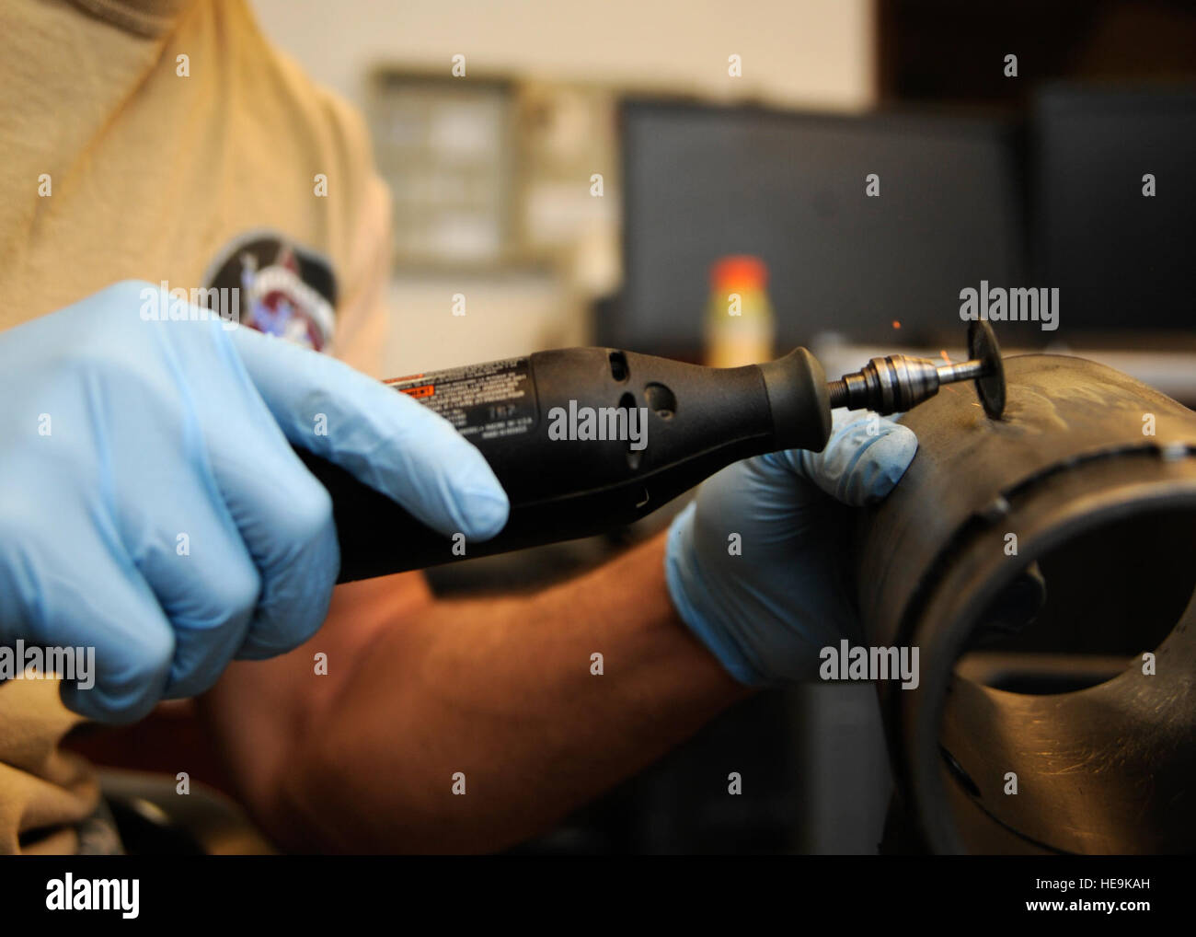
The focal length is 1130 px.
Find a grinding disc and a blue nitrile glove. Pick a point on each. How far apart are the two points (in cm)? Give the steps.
Grinding disc: at (992, 367), depth ≈ 26.2 cm
Blue nitrile glove: at (782, 549), depth ≈ 33.7 cm
Gap across the image ≈ 6.0 cm
Depth gap = 33.7 − 26.2 = 7.5 cm
Total distance = √(gap across the image² + depth gap²) = √(6.0² + 7.5²) = 9.6 cm
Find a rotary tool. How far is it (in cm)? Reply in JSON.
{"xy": [622, 437], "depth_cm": 27.1}
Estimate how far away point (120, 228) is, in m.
0.38
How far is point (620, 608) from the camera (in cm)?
38.6
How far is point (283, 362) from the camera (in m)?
0.29
